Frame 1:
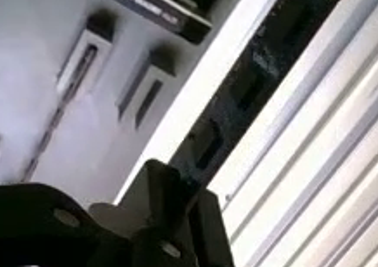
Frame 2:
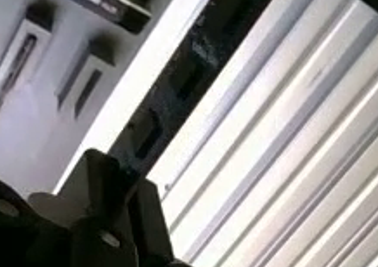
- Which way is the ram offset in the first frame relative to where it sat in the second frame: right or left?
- right
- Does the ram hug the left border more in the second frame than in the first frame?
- yes
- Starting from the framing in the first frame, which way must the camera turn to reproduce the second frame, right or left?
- right
